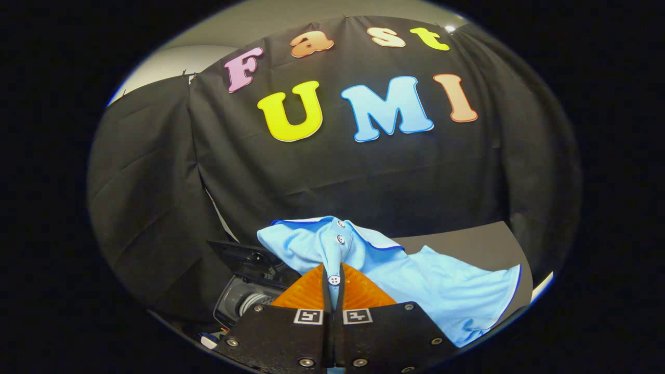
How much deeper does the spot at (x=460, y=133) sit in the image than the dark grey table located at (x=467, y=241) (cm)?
10.3 cm
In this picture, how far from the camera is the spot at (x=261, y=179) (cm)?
81.3 cm
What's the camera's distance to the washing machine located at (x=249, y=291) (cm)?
46.5 cm
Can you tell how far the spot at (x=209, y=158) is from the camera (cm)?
72.1 cm
